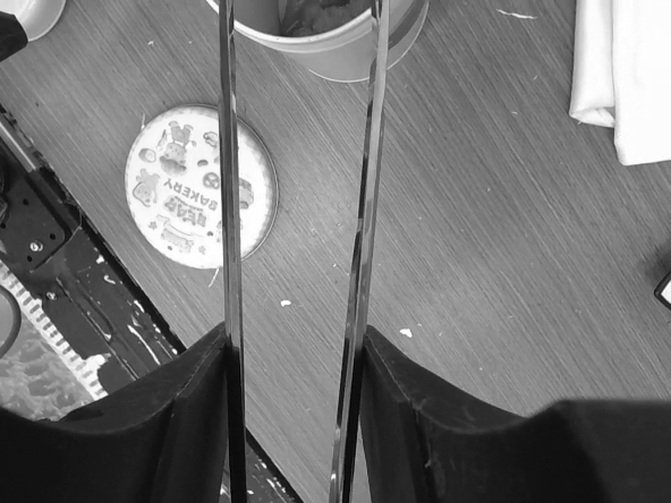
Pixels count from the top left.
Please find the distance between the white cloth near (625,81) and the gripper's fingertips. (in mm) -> 274
